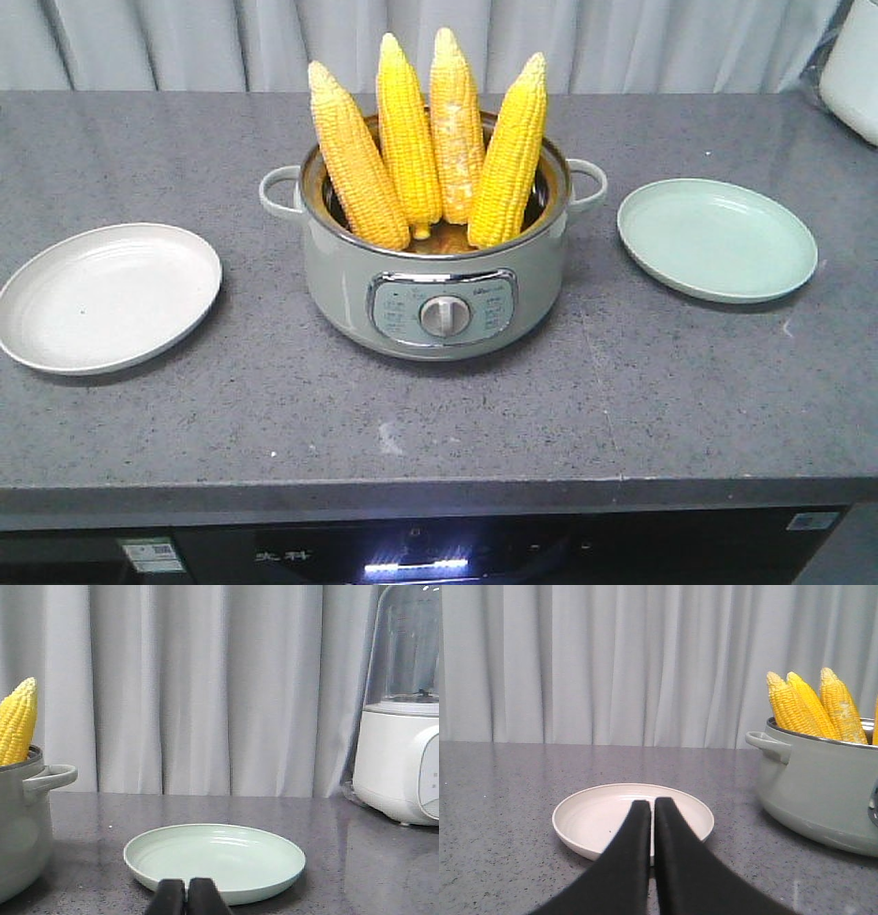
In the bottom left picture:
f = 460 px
Q1. you're the gripper. is the green plate at pixel (216, 853) less than 800 mm from your fingertips? Answer yes or no.
A1. yes

